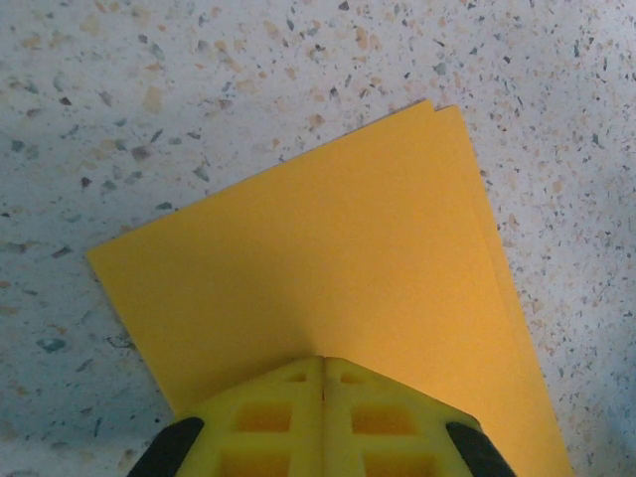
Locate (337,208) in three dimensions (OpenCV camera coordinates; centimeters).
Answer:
(0.5, -0.7, 9.7)

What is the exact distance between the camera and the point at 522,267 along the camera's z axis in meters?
0.124

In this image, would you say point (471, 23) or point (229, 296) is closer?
point (229, 296)

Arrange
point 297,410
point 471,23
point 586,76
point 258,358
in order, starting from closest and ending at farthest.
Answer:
point 297,410 < point 258,358 < point 471,23 < point 586,76

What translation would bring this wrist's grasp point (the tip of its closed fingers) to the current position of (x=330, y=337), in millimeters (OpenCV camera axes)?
(2, -9, 4)

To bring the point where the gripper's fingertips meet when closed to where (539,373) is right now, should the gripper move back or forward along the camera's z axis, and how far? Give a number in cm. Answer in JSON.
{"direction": "forward", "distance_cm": 3.5}

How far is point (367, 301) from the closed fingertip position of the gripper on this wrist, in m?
0.023

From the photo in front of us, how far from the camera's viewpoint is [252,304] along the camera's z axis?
0.089 m

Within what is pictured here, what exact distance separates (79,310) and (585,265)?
0.155m

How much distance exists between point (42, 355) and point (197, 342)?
2.8 cm

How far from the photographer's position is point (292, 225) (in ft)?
0.303

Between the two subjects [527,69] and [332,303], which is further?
[527,69]

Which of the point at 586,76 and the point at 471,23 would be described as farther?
the point at 586,76

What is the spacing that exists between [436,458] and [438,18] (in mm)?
110

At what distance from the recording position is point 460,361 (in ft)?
0.378

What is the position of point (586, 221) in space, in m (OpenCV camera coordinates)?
(0.096, -0.006, 0.137)

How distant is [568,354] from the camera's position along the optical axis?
0.134 metres

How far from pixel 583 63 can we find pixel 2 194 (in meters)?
0.173

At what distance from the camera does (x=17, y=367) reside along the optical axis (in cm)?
7.1

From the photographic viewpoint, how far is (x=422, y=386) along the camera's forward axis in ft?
0.360

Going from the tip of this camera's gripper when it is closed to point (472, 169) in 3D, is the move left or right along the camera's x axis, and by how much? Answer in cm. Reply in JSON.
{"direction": "right", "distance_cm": 4.5}

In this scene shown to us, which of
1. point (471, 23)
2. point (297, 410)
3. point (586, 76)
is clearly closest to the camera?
point (297, 410)

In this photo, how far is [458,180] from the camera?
4.44 inches

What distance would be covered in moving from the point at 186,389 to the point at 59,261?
0.119ft

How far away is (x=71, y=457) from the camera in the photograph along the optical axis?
0.075 meters

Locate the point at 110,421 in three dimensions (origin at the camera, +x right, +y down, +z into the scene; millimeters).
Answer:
(-42, 37, 77)

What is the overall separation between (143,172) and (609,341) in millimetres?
167
